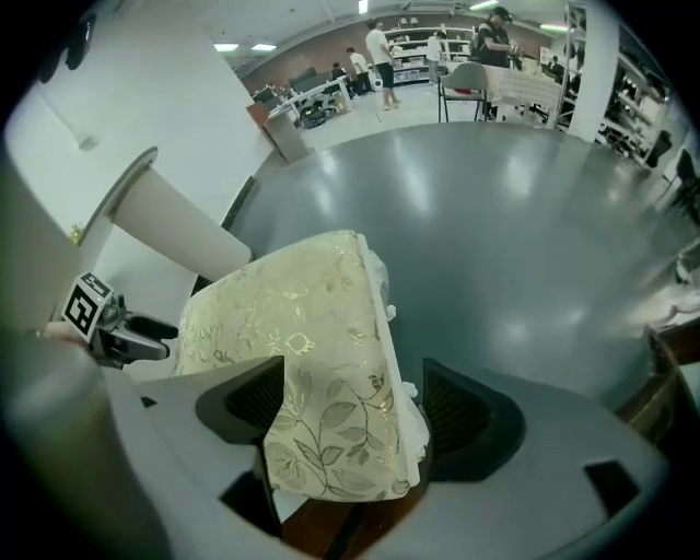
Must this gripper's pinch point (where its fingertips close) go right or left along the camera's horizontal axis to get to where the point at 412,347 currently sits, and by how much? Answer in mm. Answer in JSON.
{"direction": "right", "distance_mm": 171}

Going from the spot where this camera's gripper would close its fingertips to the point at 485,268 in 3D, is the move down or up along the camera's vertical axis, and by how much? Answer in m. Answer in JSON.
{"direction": "up", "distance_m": 0.085}

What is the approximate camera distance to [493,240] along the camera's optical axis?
43.4cm

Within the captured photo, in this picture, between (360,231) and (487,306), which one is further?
(360,231)

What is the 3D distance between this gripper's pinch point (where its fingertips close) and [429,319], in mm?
386

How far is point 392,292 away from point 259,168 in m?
1.580

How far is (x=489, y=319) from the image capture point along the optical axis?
365 mm

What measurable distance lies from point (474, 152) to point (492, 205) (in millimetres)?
401

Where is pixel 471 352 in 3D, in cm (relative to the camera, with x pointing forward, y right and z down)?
(35.4, 31.1, 19.1)

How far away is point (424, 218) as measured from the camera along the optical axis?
0.546 m

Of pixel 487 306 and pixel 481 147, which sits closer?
pixel 487 306

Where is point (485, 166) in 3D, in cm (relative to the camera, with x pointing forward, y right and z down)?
(54.9, 61.1, -51.5)

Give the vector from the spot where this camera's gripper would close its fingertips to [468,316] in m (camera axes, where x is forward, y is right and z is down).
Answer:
(0.280, 0.322, 0.048)

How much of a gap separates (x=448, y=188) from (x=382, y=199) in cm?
27.8

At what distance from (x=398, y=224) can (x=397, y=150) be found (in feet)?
1.848

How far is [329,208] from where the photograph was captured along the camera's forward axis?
74.0 centimetres

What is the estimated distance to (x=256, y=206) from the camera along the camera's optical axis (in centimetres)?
98.2

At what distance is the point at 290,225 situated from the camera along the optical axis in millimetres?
776

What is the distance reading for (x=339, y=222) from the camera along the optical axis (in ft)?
2.226

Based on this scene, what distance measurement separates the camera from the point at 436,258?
47.8cm

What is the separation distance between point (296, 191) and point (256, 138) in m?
0.928

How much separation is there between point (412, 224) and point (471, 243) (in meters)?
0.208

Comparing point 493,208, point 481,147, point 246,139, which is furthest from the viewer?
point 246,139

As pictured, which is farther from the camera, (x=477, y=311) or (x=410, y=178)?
(x=410, y=178)

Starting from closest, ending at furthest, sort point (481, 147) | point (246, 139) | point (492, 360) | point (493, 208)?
point (492, 360), point (493, 208), point (481, 147), point (246, 139)

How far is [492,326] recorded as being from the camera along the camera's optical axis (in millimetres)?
356

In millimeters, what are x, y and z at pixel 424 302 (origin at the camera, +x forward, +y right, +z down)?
(442, 206, 66)
